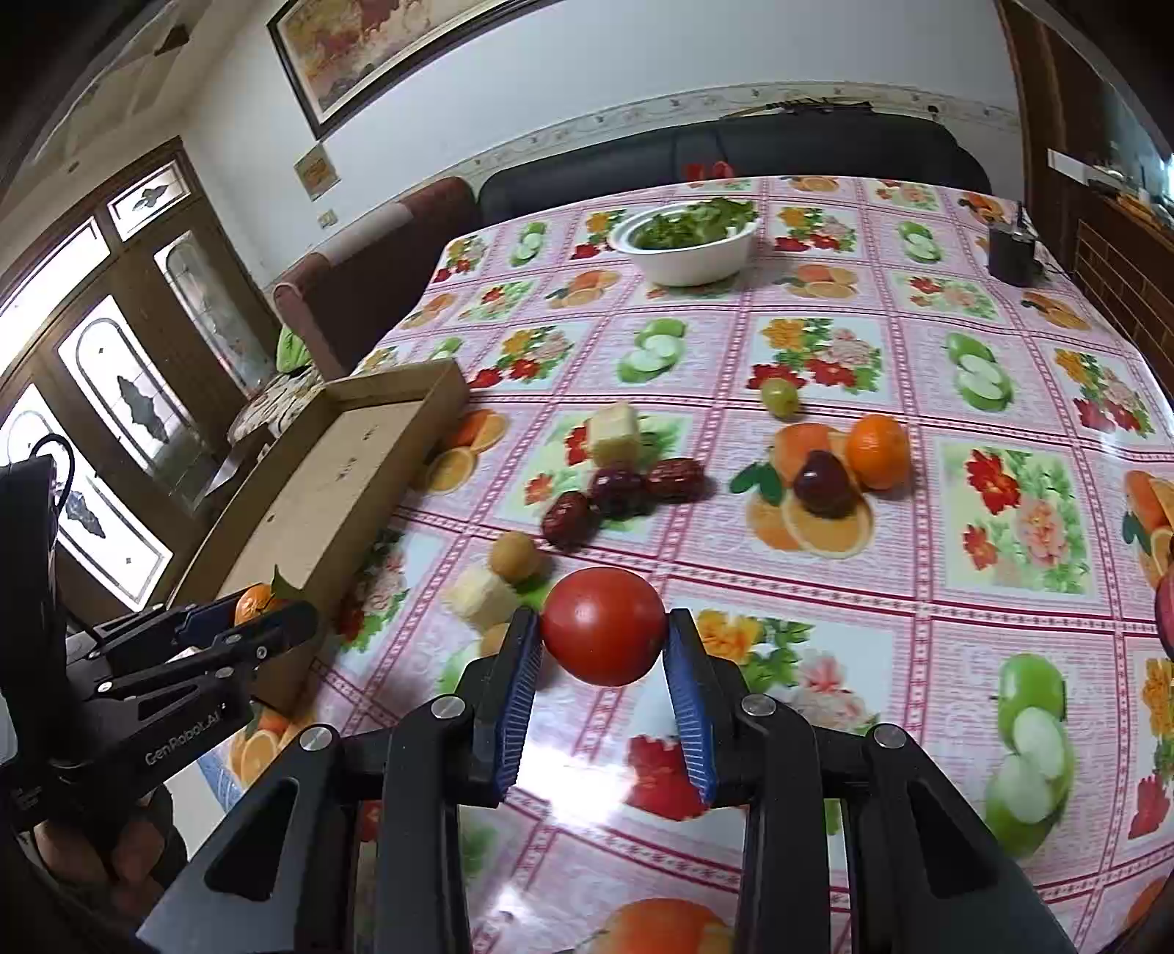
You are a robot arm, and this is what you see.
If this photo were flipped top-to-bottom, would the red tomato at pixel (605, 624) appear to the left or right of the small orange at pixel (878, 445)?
left
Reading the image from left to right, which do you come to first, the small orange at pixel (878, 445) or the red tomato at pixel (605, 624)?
the red tomato
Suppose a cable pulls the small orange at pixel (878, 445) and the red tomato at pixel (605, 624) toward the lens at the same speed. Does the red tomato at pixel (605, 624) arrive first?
yes
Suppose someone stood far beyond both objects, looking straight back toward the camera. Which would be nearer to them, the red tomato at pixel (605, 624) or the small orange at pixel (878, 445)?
the small orange
